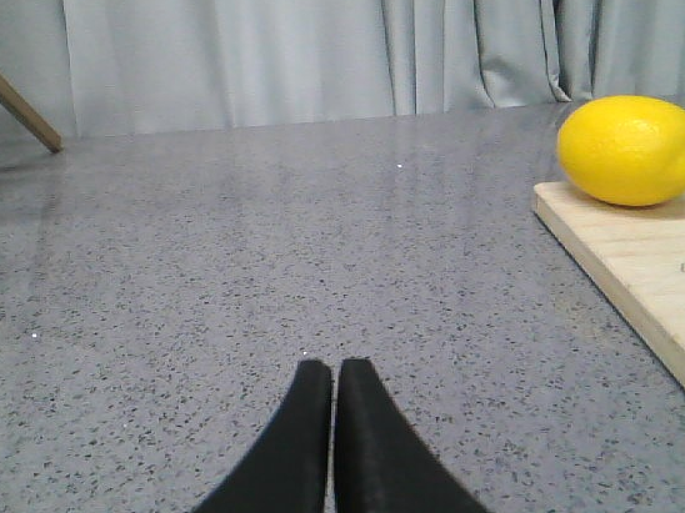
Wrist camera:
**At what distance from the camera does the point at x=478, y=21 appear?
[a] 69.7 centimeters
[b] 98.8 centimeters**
a

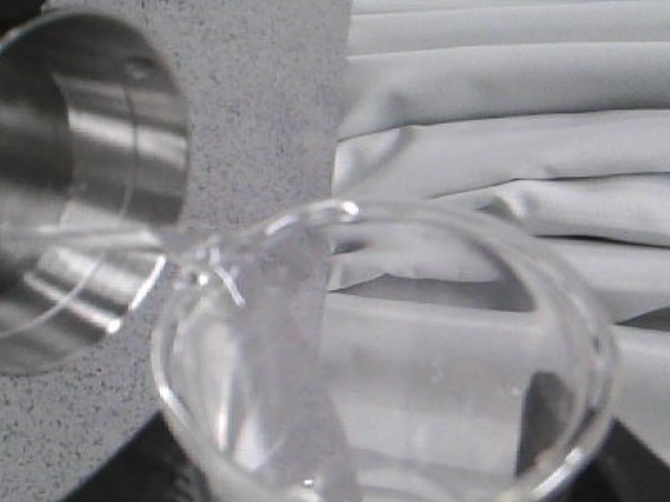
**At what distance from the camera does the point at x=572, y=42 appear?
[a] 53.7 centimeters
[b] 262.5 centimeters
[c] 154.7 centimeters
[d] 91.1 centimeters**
a

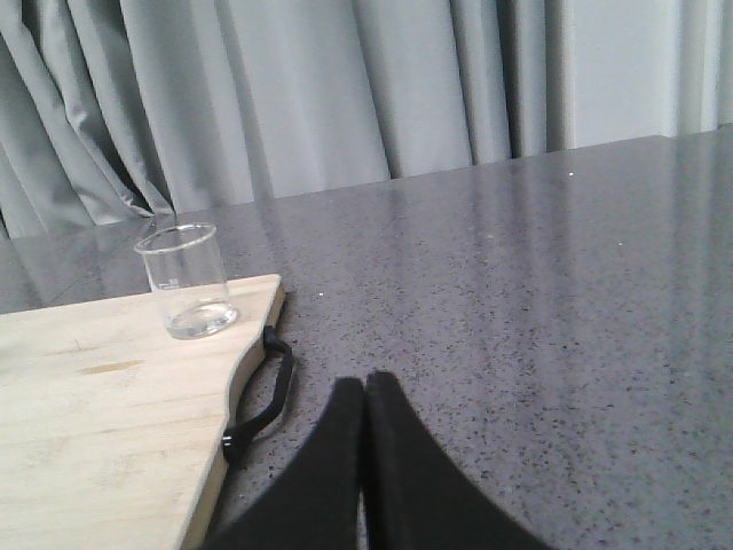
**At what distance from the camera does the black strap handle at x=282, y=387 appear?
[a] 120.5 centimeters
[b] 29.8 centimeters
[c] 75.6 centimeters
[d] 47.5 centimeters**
b

